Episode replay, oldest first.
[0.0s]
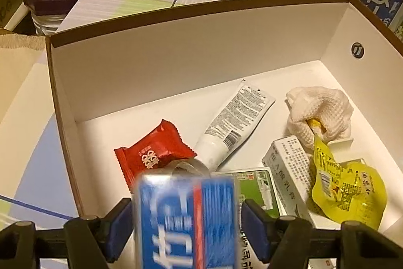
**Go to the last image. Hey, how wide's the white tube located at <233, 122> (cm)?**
3.9

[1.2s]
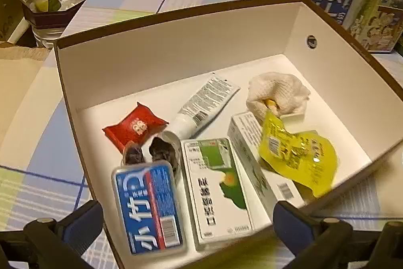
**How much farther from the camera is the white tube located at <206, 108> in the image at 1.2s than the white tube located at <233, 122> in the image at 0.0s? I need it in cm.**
7.0

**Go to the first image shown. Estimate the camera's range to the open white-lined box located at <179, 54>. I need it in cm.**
27.5

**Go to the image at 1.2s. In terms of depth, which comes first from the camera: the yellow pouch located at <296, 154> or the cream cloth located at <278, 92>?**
yellow pouch

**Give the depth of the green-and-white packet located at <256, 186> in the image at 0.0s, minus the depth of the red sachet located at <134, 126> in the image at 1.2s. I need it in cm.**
-8.9

